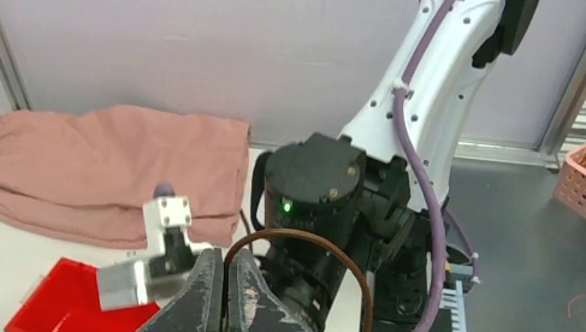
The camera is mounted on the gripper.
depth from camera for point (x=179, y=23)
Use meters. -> About 0.894 m
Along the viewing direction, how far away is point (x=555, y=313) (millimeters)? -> About 714 mm
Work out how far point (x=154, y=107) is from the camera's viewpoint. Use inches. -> About 40.3 in
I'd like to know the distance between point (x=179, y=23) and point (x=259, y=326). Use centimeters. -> About 87.4 cm
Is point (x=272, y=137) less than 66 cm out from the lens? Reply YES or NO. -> NO
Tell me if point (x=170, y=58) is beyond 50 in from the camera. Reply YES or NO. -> NO
